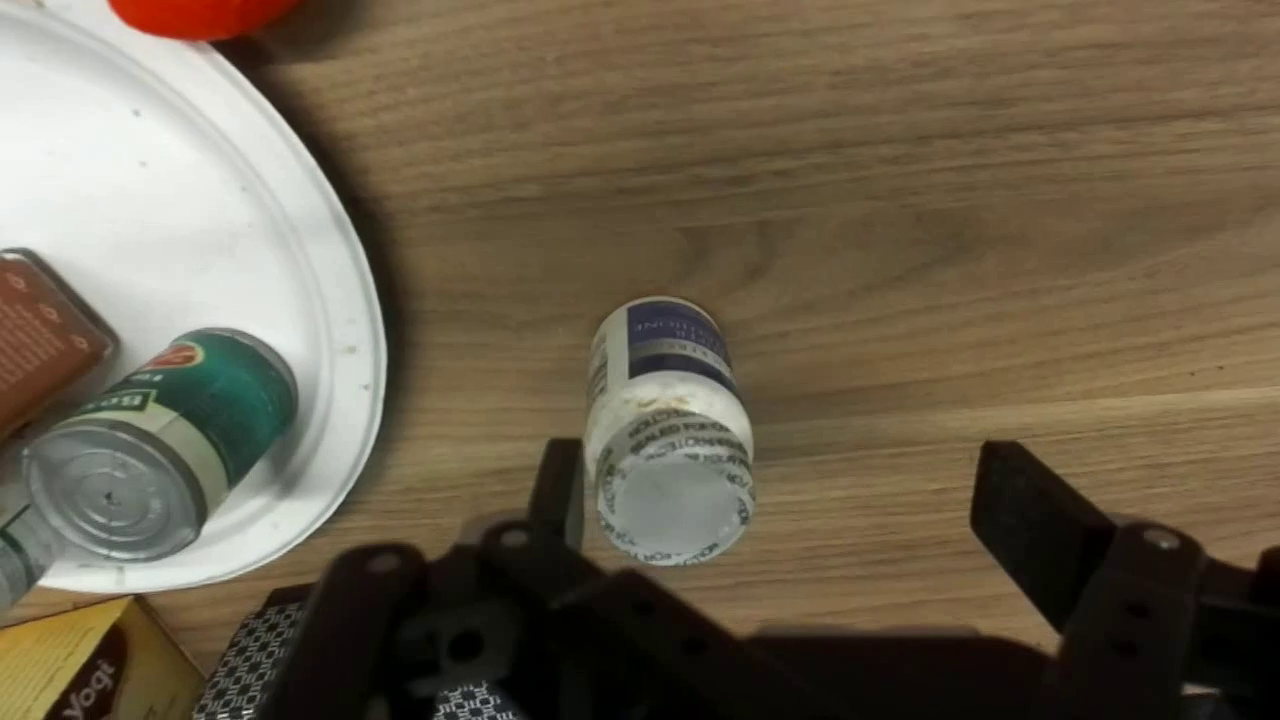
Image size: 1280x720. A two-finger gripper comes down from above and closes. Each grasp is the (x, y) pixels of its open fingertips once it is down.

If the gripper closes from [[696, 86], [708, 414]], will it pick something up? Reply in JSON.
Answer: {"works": false, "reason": "finger_hits_object"}

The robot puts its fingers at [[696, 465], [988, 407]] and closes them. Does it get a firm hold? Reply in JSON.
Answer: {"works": false, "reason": "finger_hits_object"}

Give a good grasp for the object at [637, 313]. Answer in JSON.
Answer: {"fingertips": [[558, 447], [784, 419]]}

